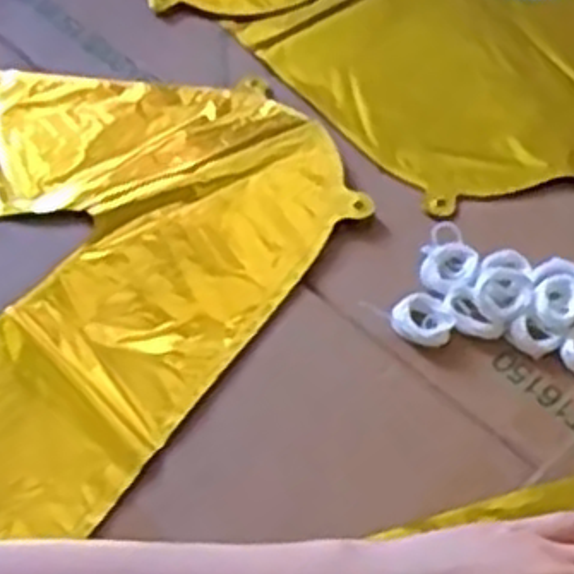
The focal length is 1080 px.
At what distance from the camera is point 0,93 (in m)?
0.599

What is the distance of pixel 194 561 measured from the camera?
1.282 ft

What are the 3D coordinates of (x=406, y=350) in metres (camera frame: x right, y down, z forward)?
(0.056, 0.030, 0.500)

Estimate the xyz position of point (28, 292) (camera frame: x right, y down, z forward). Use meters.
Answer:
(-0.123, 0.003, 0.518)

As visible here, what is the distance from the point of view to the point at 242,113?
0.592 metres

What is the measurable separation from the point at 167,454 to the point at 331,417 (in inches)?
2.92

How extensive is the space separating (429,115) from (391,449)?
0.208m

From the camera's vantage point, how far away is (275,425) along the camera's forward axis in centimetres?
47.6

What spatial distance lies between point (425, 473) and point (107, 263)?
185 millimetres

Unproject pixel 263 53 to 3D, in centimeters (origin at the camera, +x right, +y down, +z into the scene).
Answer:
(-1.3, -13.2, 62.8)

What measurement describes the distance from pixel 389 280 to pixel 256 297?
0.213 feet

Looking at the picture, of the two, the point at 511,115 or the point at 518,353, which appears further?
the point at 511,115

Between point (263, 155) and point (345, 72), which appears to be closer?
point (263, 155)

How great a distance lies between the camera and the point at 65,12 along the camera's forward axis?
0.647 m

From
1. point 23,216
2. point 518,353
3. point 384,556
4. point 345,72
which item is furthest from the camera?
point 345,72

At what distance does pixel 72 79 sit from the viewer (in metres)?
0.608

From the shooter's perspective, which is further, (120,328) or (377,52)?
(377,52)

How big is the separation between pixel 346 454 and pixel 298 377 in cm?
4.6

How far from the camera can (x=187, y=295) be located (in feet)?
1.695

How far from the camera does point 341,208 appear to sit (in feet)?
1.799

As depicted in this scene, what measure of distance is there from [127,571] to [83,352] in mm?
143

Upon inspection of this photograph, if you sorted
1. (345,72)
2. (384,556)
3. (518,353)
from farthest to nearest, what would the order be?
(345,72), (518,353), (384,556)

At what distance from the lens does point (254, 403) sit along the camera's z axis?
0.484m
